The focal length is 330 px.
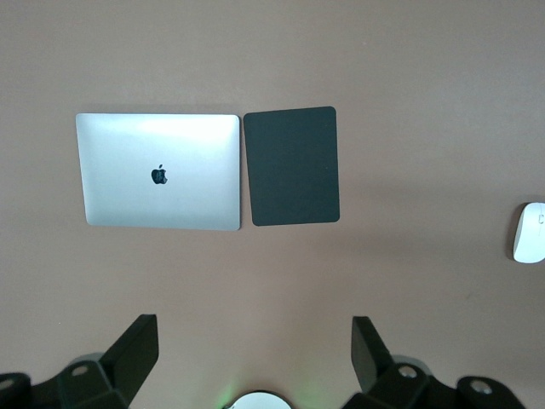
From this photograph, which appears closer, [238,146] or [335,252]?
[238,146]

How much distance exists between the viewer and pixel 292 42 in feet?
1.833

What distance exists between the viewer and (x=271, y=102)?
58.1cm

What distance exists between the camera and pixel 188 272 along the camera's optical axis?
65.8cm

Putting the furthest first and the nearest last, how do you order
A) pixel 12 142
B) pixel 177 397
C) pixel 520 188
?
1. pixel 177 397
2. pixel 12 142
3. pixel 520 188

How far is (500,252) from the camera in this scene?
0.612 meters

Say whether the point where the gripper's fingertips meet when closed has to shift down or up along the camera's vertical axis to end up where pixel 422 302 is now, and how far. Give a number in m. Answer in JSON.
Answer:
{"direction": "down", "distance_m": 0.121}

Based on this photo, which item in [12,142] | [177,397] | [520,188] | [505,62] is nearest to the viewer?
[505,62]

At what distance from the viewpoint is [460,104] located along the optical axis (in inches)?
22.17

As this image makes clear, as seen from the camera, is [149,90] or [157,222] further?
[157,222]

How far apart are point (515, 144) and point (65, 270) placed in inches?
35.13

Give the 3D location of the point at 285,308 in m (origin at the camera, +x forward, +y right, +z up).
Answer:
(0.662, 0.021, -0.200)

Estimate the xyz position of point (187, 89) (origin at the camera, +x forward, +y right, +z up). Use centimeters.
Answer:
(58.5, -15.6, 21.2)

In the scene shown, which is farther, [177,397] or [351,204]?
[177,397]

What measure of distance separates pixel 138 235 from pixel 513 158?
2.323 feet

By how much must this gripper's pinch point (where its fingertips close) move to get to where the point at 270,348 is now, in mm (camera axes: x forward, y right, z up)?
(518, 0, -228)

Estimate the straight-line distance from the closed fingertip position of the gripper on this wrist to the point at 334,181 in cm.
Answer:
46.6

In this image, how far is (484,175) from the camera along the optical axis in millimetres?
586

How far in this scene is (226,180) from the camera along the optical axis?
60.4cm

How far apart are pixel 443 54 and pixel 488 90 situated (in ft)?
0.328

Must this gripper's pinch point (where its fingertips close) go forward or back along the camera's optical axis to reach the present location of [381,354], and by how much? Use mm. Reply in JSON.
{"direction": "back", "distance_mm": 48}

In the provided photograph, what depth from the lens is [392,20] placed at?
0.543m

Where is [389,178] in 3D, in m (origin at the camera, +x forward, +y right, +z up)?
(0.596, 0.207, 0.054)

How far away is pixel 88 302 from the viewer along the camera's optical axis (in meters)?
0.687

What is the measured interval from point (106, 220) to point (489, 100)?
28.80 inches

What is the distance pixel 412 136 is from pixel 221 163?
0.342 meters

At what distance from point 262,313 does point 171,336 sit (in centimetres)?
20.2
